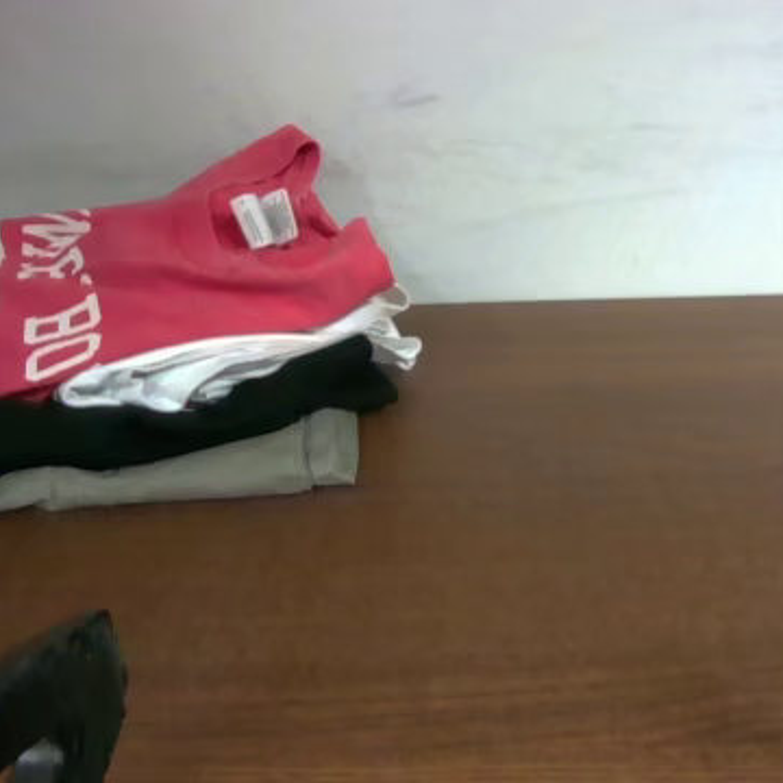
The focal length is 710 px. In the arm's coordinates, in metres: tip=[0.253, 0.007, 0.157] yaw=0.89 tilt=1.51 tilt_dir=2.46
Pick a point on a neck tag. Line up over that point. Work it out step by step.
Neck tag: at (253, 216)
Where the gripper would land: below the image
Error right in the image ~ -0.138 m
Error up in the image ~ 0.374 m
Image right, in the arm's axes = (cos(yaw), sin(yaw)) = (cos(0.89), sin(0.89)) = (0.629, 0.777)
Image up, in the arm's axes = (-sin(yaw), cos(yaw)) = (-0.777, 0.629)
Move = error right * image right + error up * image up = -0.138 * (0.629, 0.777) + 0.374 * (-0.777, 0.629) = (-0.377, 0.128) m
New position = tip + move = (0.253, 0.007) + (-0.377, 0.128) = (-0.124, 0.135) m
Distance to move = sqrt((-0.377)**2 + 0.128**2) = 0.398 m
Lined up before the move (within 0.02 m)? 0.398 >= 0.02, so no
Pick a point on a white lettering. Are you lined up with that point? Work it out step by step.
White lettering: at (77, 316)
Where the gripper would land: below the image
Error right in the image ~ -0.221 m
Error up in the image ~ 0.293 m
Image right, in the arm's axes = (cos(yaw), sin(yaw)) = (cos(0.89), sin(0.89)) = (0.629, 0.777)
Image up, in the arm's axes = (-sin(yaw), cos(yaw)) = (-0.777, 0.629)
Move = error right * image right + error up * image up = -0.221 * (0.629, 0.777) + 0.293 * (-0.777, 0.629) = (-0.367, 0.013) m
New position = tip + move = (0.253, 0.007) + (-0.367, 0.013) = (-0.114, 0.020) m
Distance to move = sqrt((-0.367)**2 + 0.013**2) = 0.367 m
Lined up (within 0.02 m)? 0.367 >= 0.02, so no
